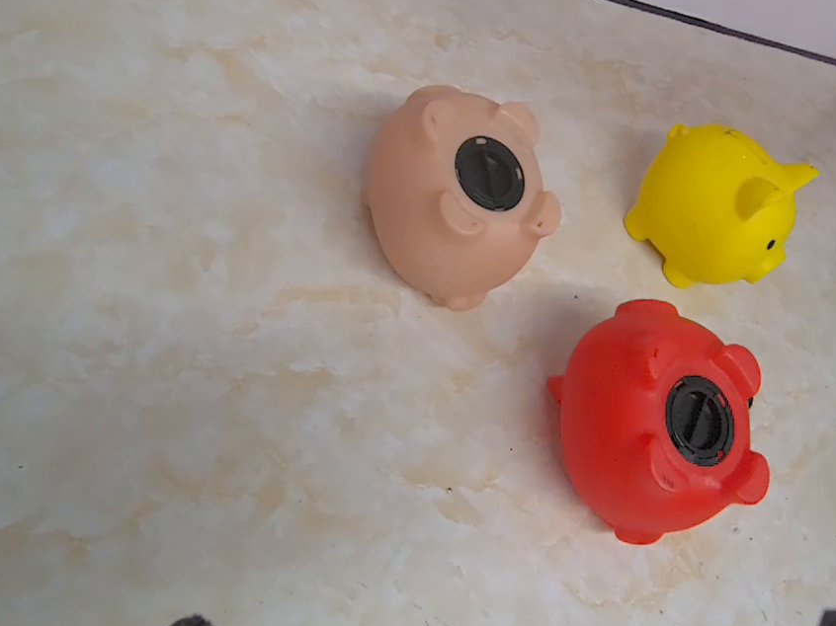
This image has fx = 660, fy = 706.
Side to side, the width of the yellow piggy bank @ column 714, row 212 is about 11 cm.
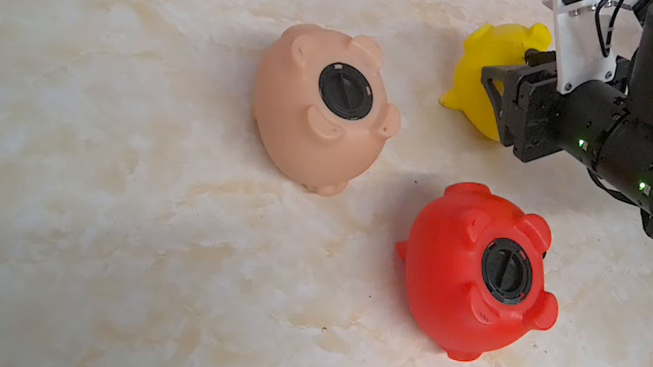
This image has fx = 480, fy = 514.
Side to side, the width of the red piggy bank @ column 475, row 248 is about 11 cm.
